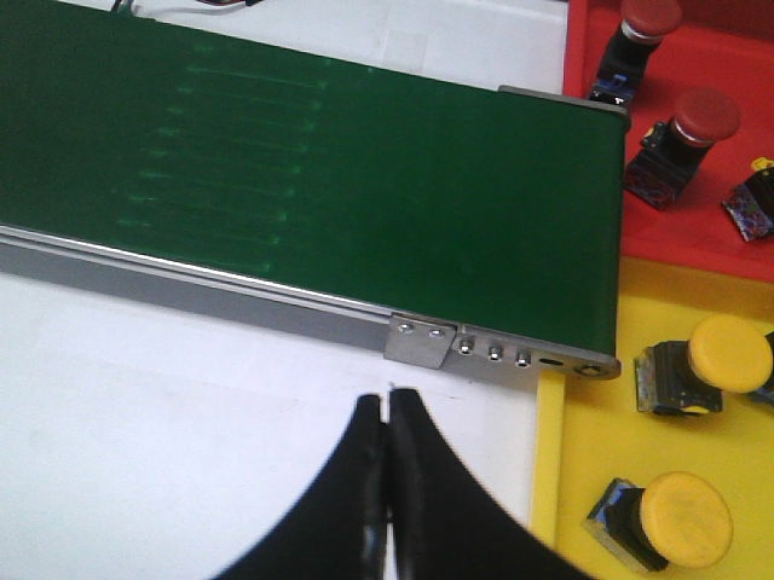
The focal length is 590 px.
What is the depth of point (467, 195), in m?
0.320
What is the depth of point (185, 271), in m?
0.294
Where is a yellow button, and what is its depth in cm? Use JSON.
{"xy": [683, 512], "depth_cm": 25.1}
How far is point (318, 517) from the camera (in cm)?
7.3
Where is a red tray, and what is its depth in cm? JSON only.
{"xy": [721, 47], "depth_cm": 47.3}
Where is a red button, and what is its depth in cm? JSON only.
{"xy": [648, 18], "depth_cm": 37.4}
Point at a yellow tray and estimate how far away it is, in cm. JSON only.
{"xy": [611, 440], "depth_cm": 33.8}
